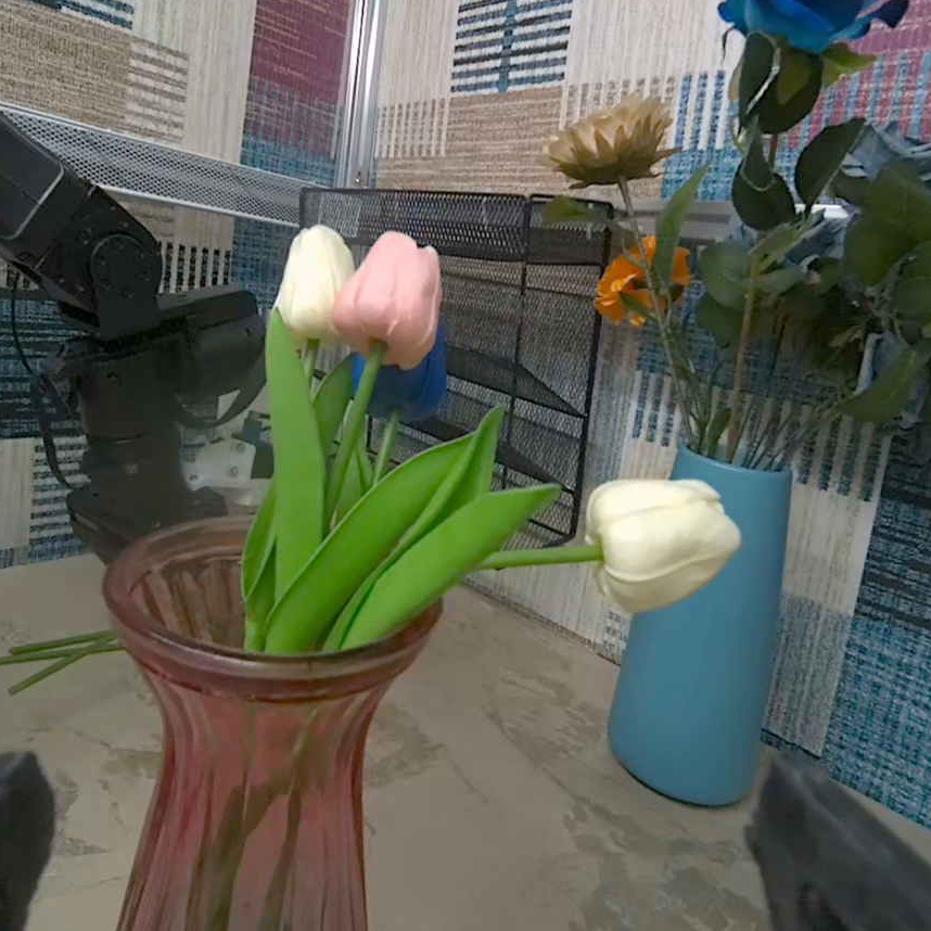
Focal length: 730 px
Q1. Once the picture is rotated 180 degrees, which would have the smaller top-origin y pixel value, the blue vase or the pink tulip located at 386,306?
A: the blue vase B: the pink tulip
A1. A

Q2. If a sonar at the camera pinged, whose echo would come back first, the blue vase or the white tulip located at 662,527?
A: the white tulip B: the blue vase
A2. A

Q3. If sunlight bounced off a mirror at the pink tulip located at 386,306 and landed on the blue vase, which way in the frame would the reflected light travel, right or left?
A: left B: right
A3. B

Q4. Where should a robot be, right or left of the blue vase, to push it away from the side edge of the picture it's nearest?
A: right B: left
A4. A

Q5. Tapping the pink tulip located at 386,306 on its left side as the camera sees it: will that move the pink tulip located at 386,306 away from the white tulip located at 662,527?
A: yes B: no
A5. B

Q6. With y measured downward from the top of the image, whose center has the lower y number, the blue vase or the pink tulip located at 386,306?
A: the pink tulip B: the blue vase
A6. A

